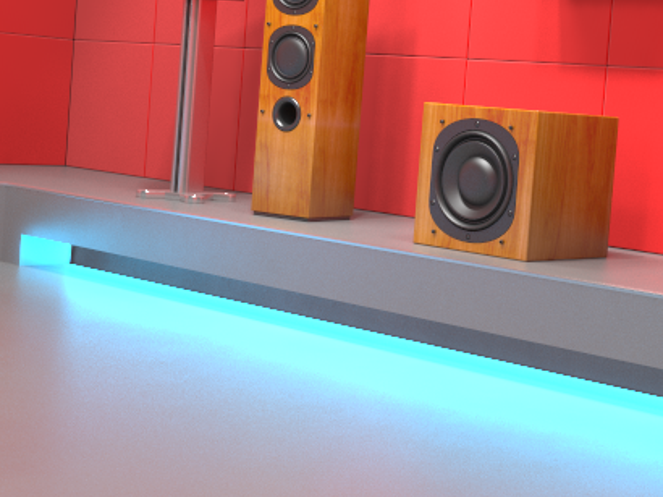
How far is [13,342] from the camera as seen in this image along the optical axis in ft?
10.7

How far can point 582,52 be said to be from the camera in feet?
13.1

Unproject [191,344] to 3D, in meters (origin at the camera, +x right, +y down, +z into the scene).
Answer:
(-0.33, 0.22, 3.41)

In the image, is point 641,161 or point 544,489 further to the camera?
point 641,161

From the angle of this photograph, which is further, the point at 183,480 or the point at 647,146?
the point at 647,146

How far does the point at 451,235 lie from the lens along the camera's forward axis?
3559 mm

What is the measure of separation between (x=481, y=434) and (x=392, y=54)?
205 cm

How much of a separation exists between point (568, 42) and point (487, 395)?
4.50 feet

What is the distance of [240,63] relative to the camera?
5.00 meters

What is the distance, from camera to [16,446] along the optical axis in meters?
2.38

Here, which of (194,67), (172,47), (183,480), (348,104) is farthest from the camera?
(172,47)

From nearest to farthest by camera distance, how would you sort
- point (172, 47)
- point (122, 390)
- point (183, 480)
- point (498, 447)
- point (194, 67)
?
point (183, 480)
point (498, 447)
point (122, 390)
point (194, 67)
point (172, 47)

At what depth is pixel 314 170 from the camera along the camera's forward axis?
4.02m

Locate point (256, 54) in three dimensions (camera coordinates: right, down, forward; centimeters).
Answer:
(-26, -67, 494)

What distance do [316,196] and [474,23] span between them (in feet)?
2.44

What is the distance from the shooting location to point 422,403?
2.93 m

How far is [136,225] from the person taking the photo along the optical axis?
13.6 feet

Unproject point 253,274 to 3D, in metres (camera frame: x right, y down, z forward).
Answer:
(-0.21, 0.07, 3.81)

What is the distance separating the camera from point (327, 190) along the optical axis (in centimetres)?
409

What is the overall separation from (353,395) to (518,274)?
1.66 ft

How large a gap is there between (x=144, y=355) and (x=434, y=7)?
1.67 m

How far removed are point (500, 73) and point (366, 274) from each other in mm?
985

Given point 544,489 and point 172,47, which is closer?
point 544,489
